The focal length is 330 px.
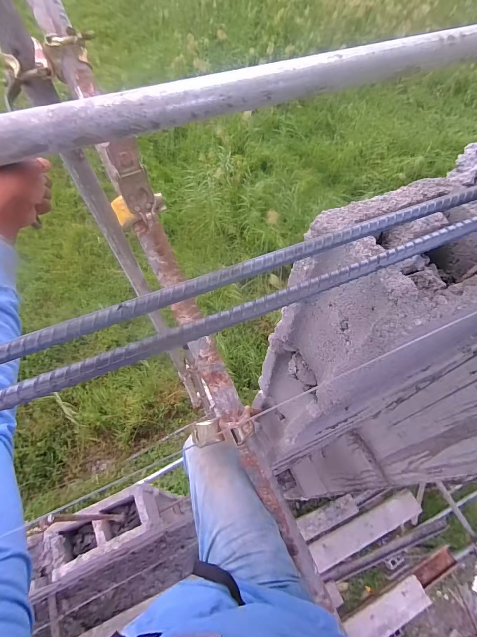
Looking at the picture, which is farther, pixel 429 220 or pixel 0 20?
pixel 0 20

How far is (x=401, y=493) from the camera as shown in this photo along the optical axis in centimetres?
156.1

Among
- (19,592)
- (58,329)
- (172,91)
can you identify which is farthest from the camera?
(172,91)

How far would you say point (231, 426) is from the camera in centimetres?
61.9

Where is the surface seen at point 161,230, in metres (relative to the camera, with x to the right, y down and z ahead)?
(-0.135, -0.153, 0.570)

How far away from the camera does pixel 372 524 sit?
4.805ft

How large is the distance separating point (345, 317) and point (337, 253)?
0.208 feet

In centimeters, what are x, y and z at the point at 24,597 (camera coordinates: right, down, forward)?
(-14.3, 18.6, 21.8)

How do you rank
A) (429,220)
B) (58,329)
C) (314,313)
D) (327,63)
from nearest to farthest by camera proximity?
(58,329) → (429,220) → (314,313) → (327,63)

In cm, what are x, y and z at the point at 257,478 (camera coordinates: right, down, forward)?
(3.8, 32.2, 65.8)

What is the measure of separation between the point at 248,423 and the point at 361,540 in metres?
1.216

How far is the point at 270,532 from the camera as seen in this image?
24.33 inches

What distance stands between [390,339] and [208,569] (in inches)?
25.41

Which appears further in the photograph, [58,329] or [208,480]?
[208,480]

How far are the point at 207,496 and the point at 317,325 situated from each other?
0.498 meters

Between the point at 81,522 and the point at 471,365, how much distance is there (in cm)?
110.0

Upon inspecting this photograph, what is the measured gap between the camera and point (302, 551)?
2.326 feet

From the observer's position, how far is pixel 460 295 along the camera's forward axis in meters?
0.233

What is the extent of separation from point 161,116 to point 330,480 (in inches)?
87.62

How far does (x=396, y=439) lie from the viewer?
1.230 m

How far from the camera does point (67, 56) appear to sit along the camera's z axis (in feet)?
1.719

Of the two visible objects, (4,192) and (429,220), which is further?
(4,192)

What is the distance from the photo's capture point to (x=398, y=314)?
22.1 centimetres
